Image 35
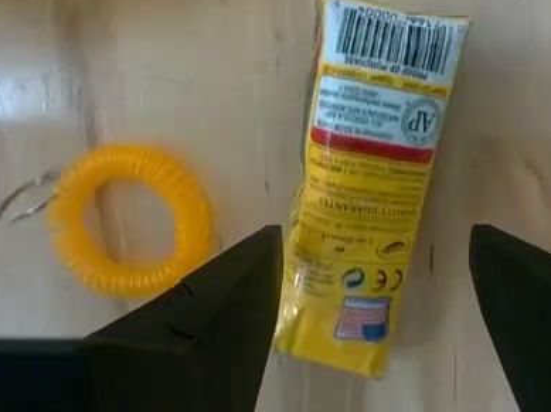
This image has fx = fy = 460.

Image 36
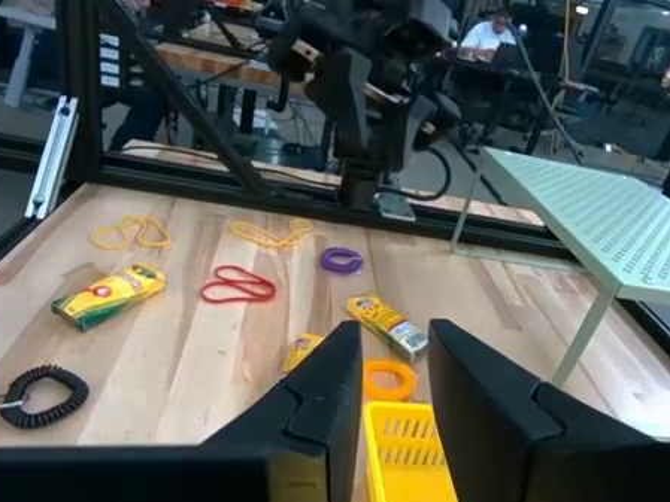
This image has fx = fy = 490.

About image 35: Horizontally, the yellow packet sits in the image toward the right.
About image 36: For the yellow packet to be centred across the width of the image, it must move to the right.
